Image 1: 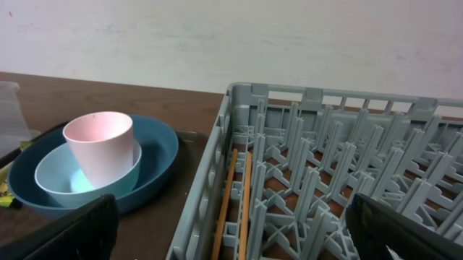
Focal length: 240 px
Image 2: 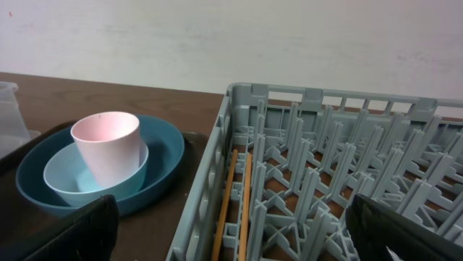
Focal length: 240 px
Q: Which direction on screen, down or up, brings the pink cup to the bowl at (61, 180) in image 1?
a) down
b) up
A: a
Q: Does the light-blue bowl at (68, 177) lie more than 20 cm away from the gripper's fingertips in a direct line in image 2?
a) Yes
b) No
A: a
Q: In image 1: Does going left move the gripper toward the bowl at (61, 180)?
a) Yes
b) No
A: a
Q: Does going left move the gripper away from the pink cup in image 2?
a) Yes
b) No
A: b
